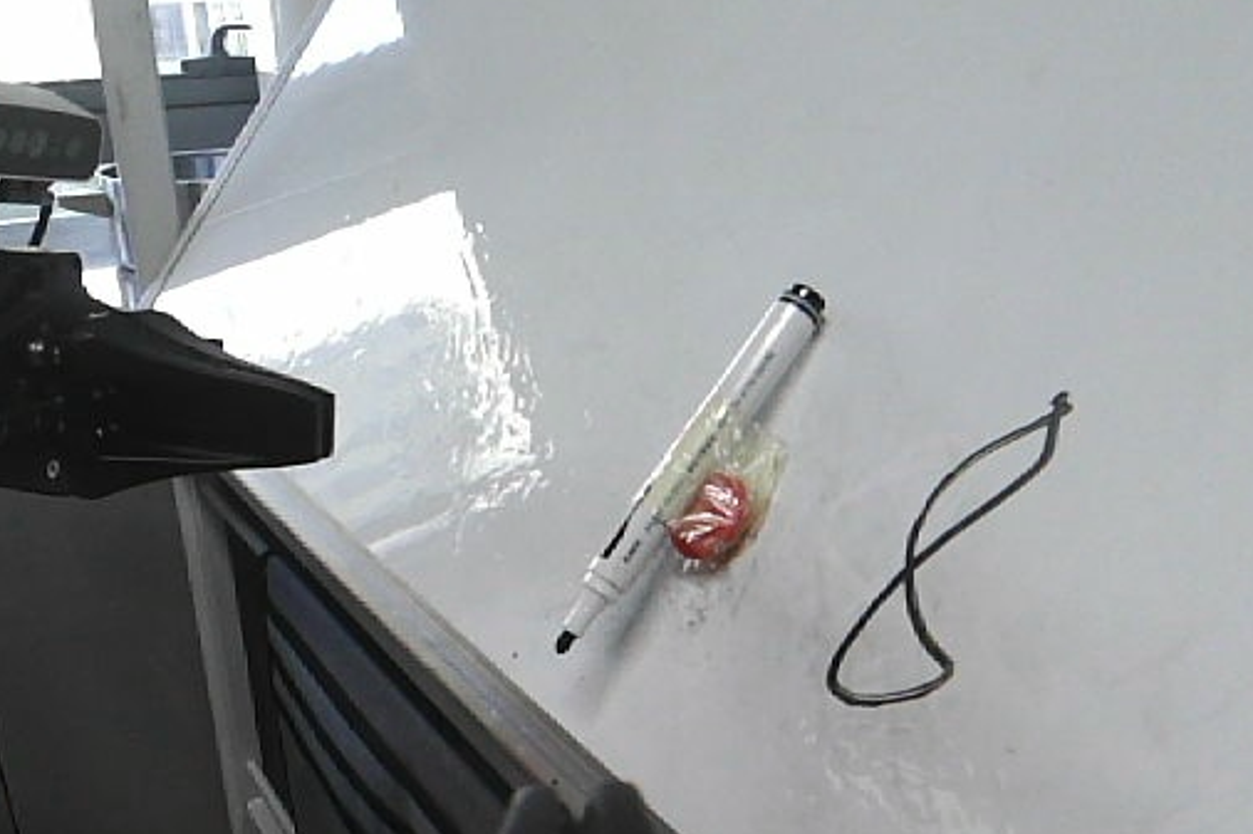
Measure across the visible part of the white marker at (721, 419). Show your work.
Actual size ≈ 14.2 cm
Endpoints: (558, 648), (813, 292)
Apparent size = √((813 − 558)² + (648 − 292)²) = 438 px
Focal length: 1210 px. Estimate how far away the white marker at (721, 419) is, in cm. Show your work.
Depth = focal length × actual size ÷ apparent size = 1210 × 14.2 ÷ 438 = 39.2 cm
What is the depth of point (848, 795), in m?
0.310
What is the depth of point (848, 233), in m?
0.388
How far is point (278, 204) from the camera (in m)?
0.772
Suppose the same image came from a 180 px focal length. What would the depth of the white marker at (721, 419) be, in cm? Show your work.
Depth = focal length × actual size ÷ apparent size = 180 × 14.2 ÷ 438 = 5.8 cm
